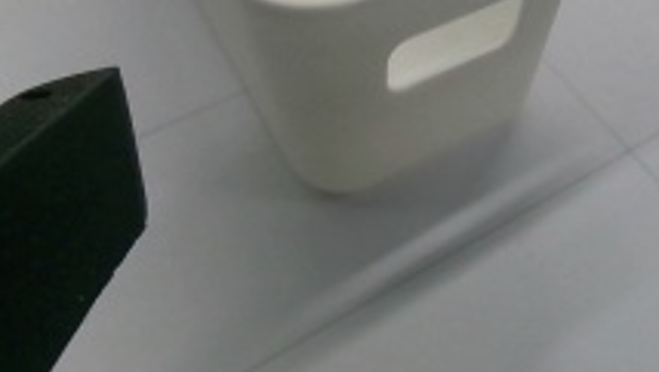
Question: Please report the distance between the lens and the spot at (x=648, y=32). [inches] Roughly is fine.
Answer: 10

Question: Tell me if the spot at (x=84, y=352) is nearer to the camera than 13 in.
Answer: Yes.

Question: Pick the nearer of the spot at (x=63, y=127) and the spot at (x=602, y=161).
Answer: spot at (x=63, y=127)

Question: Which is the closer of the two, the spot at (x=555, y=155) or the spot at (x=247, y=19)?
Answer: spot at (x=247, y=19)

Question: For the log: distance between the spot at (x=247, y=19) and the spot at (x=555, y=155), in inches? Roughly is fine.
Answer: 5

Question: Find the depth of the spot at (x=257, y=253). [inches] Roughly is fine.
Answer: 8

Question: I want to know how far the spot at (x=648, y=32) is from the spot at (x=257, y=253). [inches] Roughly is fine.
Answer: 7

